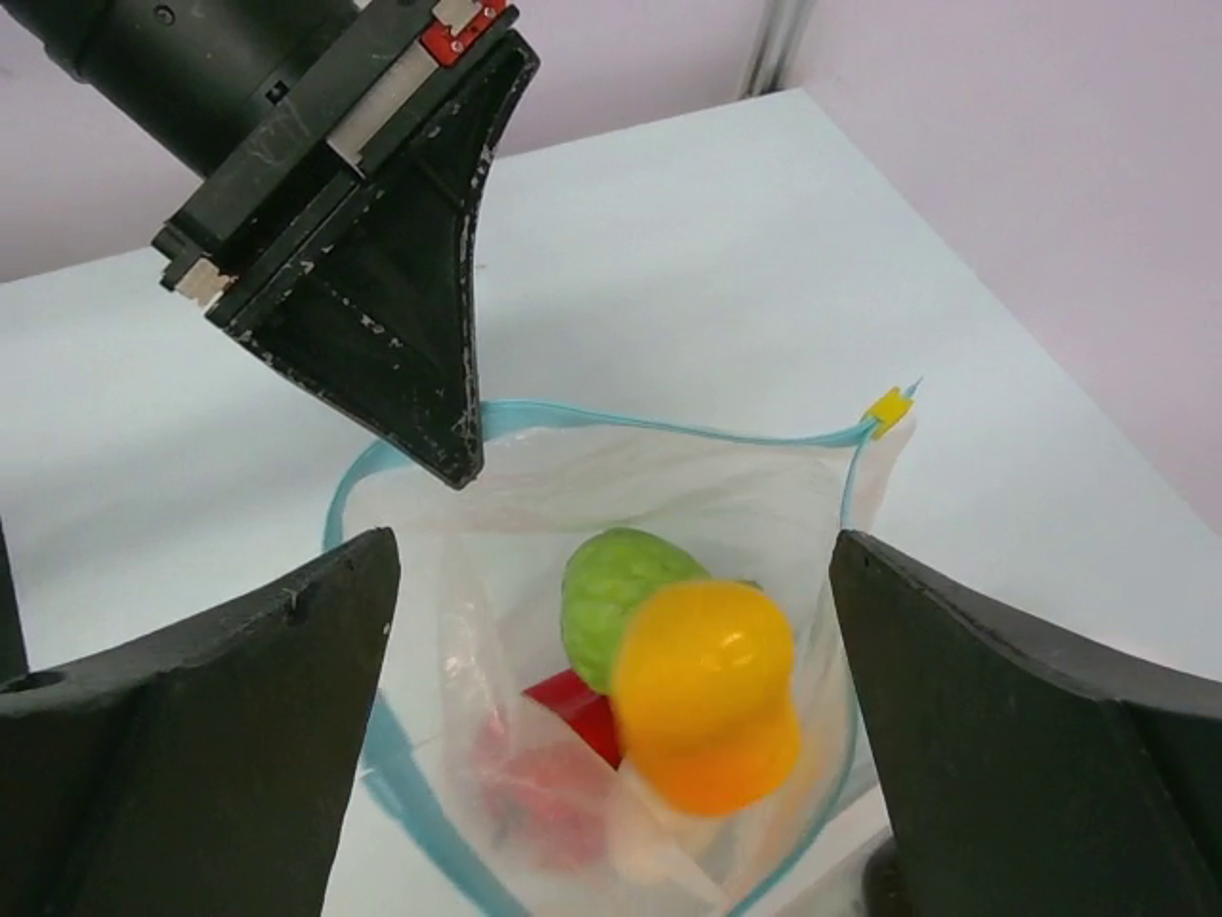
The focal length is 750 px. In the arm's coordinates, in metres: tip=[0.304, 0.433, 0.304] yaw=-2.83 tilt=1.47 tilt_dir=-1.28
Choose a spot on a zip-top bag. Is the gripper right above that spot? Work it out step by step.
Zip-top bag: at (764, 497)
Going straight down, the gripper lands at: (554, 765)
Offset right in the picture ~ 0.133 m
Offset up in the picture ~ 0.177 m
Picture right, in the arm's axes = (cos(yaw), sin(yaw)) = (cos(-2.83), sin(-2.83)) = (-0.952, -0.307)
Picture up, in the arm's axes = (-sin(yaw), cos(yaw)) = (0.307, -0.952)
Move = offset right * picture right + offset up * picture up = 0.133 * (-0.952, -0.307) + 0.177 * (0.307, -0.952) = (-0.072, -0.209) m
Target = tip + move = (0.304, 0.433) + (-0.072, -0.209) = (0.232, 0.224) m
Length of the move = sqrt((-0.072)**2 + (-0.209)**2) = 0.221 m
Lined up (within 0.02 m)? 0.221 >= 0.02, so no
